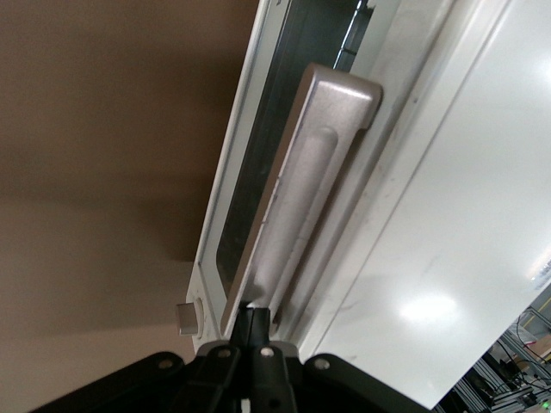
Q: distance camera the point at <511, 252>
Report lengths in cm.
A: around 18cm
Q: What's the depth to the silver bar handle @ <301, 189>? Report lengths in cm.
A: around 13cm
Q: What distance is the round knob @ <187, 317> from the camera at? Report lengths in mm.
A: around 304mm
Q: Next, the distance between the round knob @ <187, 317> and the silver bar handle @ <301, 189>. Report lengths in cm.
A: around 23cm
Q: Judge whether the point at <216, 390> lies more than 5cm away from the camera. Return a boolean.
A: true
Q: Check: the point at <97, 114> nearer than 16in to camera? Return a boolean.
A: true
